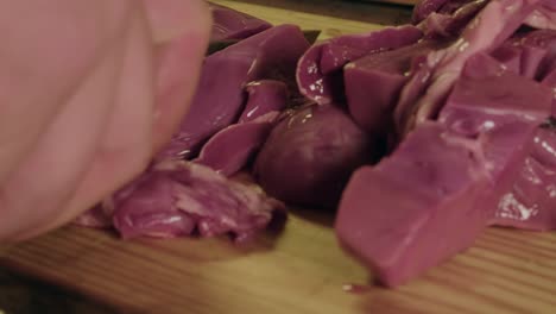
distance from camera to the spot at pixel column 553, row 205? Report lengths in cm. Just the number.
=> 46.7
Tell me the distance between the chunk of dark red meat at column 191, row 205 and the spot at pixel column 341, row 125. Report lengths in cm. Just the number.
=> 6.5
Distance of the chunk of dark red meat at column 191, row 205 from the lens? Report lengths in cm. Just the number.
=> 47.5
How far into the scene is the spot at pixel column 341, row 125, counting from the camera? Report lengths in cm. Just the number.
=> 49.5
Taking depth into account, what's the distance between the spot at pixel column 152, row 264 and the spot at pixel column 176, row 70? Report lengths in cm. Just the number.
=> 7.0
